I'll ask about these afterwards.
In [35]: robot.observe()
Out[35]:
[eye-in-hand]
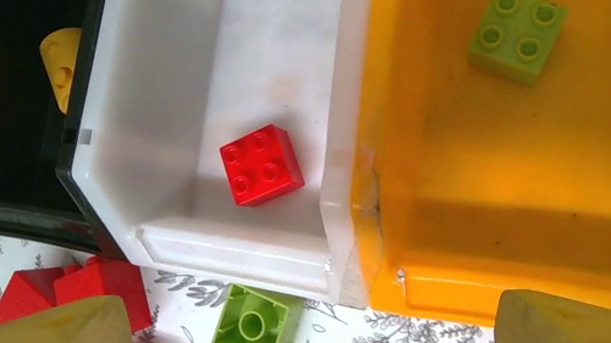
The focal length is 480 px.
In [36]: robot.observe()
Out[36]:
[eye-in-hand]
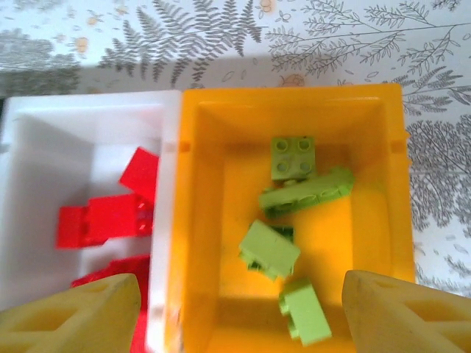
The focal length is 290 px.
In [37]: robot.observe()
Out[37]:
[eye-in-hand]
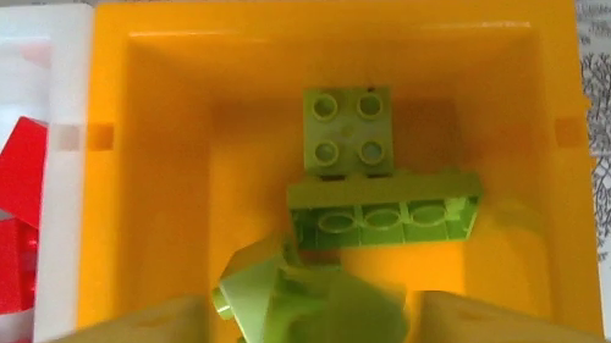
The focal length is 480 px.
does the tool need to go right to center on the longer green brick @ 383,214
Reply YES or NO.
YES.
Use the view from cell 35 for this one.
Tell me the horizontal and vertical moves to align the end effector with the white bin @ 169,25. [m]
Translate 0.069 m to the left and 0.020 m up.
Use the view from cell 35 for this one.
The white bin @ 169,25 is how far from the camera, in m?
0.239 m, roughly.
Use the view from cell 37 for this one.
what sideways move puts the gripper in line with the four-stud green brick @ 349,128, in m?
Roughly 0.014 m to the right.
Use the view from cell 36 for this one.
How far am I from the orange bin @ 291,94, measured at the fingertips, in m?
It measures 0.106 m.
